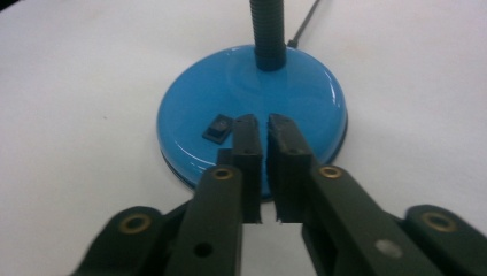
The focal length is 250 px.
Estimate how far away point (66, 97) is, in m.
0.245
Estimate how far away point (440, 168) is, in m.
0.151
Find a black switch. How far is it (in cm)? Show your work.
Location: (219, 128)
Opposite edges: (211, 141), (227, 117)
Apparent size = sqrt((227 - 211)^2 + (141 - 117)^2) = 29 px
Physical size ≈ 1.9 cm
Distance = focal length * physical size / apparent size = 250 * 1.9 / 29 = 16.4 cm
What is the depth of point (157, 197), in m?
0.165
